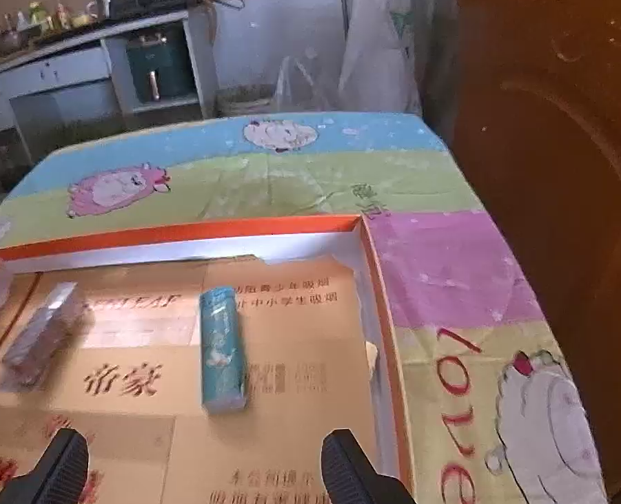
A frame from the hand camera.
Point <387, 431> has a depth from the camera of 189 mm.
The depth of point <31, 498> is 63 mm.
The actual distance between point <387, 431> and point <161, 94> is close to 1688 mm.
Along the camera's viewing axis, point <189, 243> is 296 mm out.
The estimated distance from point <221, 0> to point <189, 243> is 1787 mm.
